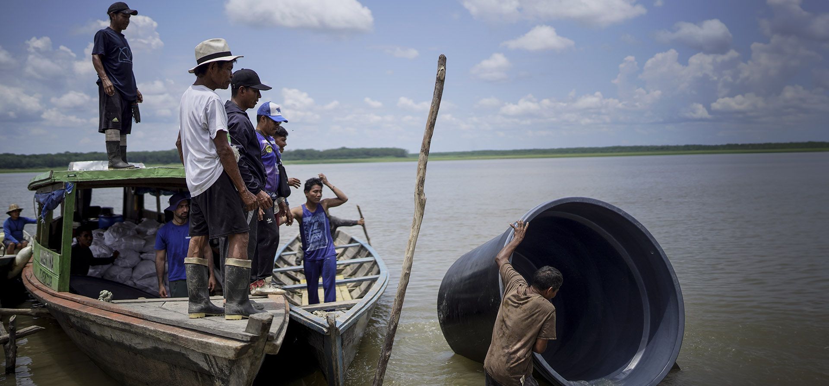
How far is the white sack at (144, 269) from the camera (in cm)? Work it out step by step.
Edge pixels: (132, 270), (156, 270)
Actual span: about 28.4 cm
Apparent span = 156 - 132 = 24 px
Focal length: about 570 px
Depth = focal length * actual span / apparent span = 570 * 28.4 / 24 = 674.5 cm
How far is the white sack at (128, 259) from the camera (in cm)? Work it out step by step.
Edge pixels: (114, 260), (140, 260)
Actual span: about 32.1 cm
Apparent span = 140 - 114 = 26 px
Depth = focal length * actual span / apparent span = 570 * 32.1 / 26 = 703.7 cm
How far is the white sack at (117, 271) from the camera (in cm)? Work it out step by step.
Edge pixels: (106, 270), (129, 279)
Actual span: about 30.3 cm
Apparent span = sqrt((129 - 106)^2 + (279 - 270)^2) = 25 px
Depth = focal length * actual span / apparent span = 570 * 30.3 / 25 = 690.8 cm
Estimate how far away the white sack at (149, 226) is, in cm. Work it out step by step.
Edge pixels: (135, 226), (159, 226)
Actual span: about 31.3 cm
Apparent span = 159 - 135 = 24 px
Depth = focal length * actual span / apparent span = 570 * 31.3 / 24 = 743.4 cm
